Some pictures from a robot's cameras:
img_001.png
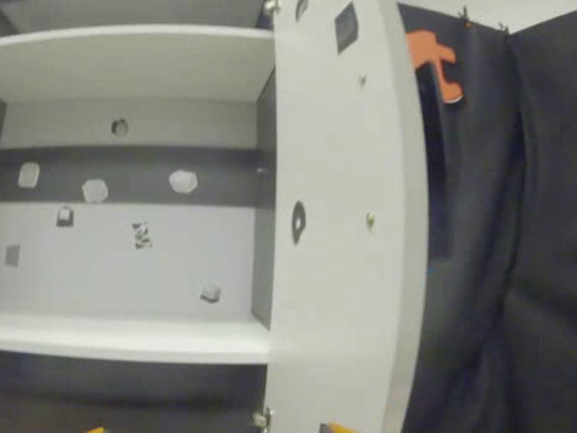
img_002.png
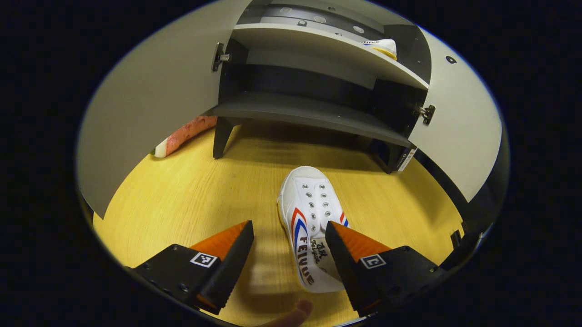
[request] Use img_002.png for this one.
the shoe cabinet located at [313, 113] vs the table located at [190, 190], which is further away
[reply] the shoe cabinet
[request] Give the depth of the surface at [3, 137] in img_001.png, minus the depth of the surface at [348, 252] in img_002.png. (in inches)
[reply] 20.2 inches
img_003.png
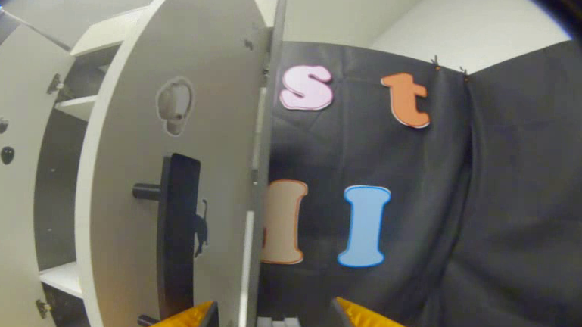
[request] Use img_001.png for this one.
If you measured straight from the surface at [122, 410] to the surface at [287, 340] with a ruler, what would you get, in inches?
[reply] 15.9 inches
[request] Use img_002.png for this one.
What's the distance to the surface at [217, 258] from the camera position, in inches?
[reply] 2.8 inches
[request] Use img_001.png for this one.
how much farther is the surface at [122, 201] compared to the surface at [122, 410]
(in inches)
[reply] 4.6 inches
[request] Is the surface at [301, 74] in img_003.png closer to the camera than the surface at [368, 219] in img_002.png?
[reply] no
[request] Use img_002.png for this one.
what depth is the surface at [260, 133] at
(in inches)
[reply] 17.2 inches
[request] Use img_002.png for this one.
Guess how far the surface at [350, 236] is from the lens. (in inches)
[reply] 4.4 inches
